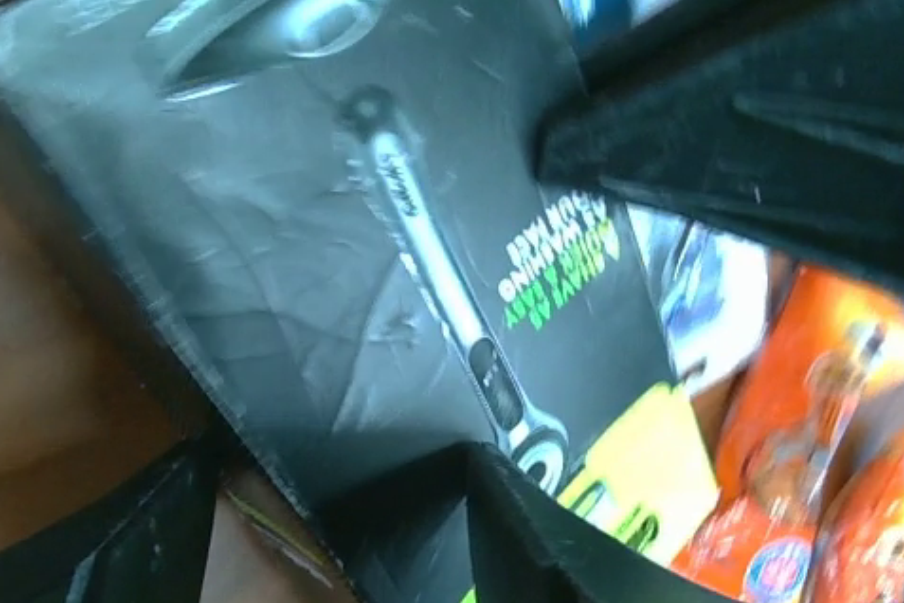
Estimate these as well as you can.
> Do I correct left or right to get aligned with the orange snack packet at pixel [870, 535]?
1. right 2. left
1. right
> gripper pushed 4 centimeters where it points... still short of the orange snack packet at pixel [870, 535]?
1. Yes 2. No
1. Yes
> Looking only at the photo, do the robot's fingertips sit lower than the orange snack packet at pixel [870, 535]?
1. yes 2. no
2. no
